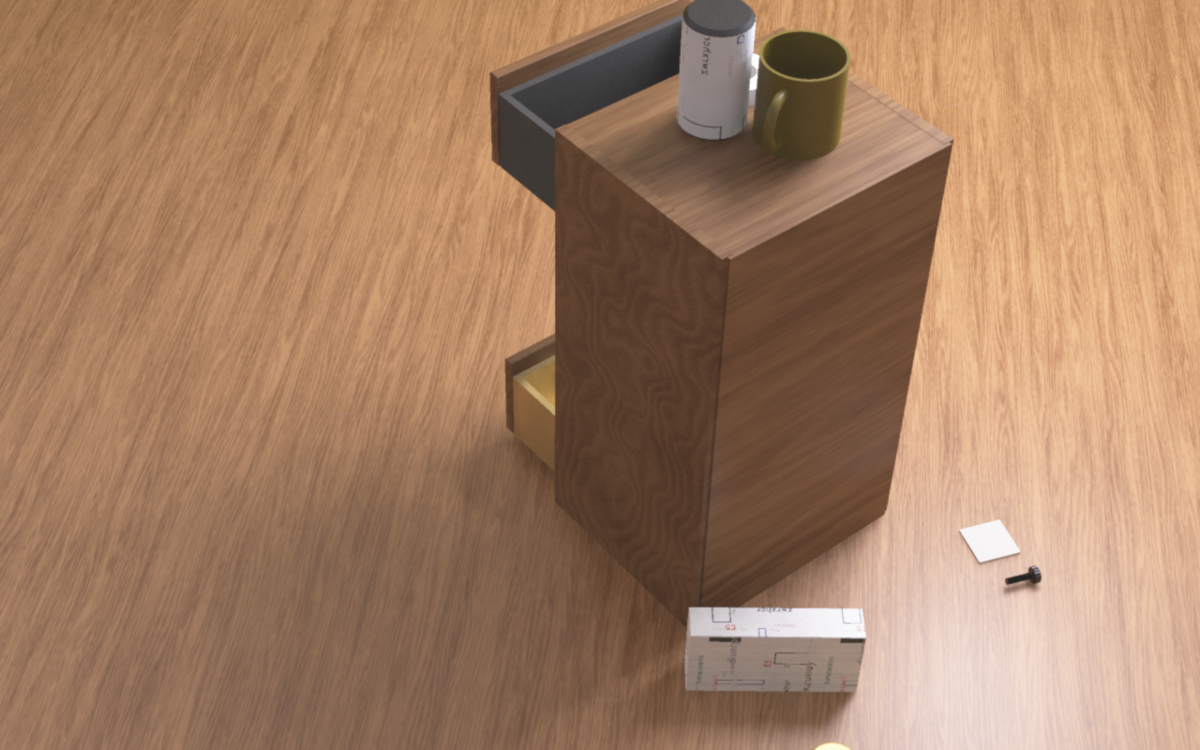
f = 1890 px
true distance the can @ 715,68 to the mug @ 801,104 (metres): 0.08
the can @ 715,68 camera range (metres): 1.70
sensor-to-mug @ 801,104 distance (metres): 1.70
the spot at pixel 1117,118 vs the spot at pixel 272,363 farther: spot at pixel 1117,118
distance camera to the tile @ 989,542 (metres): 2.09
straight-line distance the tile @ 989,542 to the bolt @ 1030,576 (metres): 0.07
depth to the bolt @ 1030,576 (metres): 2.05
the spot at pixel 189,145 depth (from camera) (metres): 2.60
